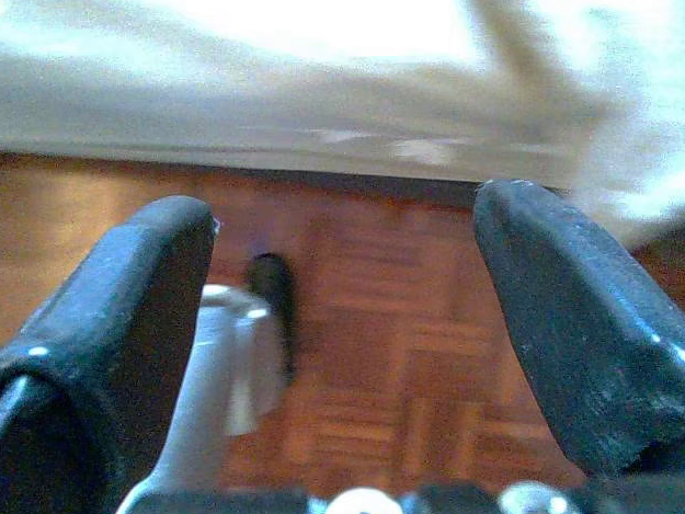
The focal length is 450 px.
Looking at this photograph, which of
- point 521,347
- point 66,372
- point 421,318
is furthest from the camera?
point 421,318

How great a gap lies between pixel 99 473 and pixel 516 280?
7.3cm

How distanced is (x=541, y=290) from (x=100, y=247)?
0.233 ft

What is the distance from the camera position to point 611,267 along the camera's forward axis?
62mm

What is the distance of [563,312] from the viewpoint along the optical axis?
0.219 ft

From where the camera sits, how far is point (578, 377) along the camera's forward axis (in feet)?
0.212

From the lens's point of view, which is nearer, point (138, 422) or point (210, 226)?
point (138, 422)

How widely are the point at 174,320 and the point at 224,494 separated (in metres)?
0.034

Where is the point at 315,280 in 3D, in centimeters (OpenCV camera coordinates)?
(-4.1, 3.4, 66.5)

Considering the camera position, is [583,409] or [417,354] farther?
[417,354]

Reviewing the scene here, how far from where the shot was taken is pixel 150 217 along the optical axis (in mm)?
77

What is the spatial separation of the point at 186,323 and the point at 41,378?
0.098ft

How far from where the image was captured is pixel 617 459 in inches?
2.35

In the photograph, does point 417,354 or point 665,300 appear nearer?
point 665,300

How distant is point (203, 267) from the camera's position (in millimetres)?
93

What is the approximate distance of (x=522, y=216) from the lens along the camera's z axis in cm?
7.9

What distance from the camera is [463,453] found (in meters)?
0.714

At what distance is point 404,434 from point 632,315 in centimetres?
71.6

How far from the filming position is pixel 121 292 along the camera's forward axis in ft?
0.201

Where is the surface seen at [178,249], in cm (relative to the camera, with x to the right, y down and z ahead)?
(-2.8, -0.1, 7.6)

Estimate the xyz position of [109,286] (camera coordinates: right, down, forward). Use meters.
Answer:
(-0.032, 0.004, 0.061)

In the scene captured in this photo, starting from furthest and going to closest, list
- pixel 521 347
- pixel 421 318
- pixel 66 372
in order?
pixel 421 318 → pixel 521 347 → pixel 66 372
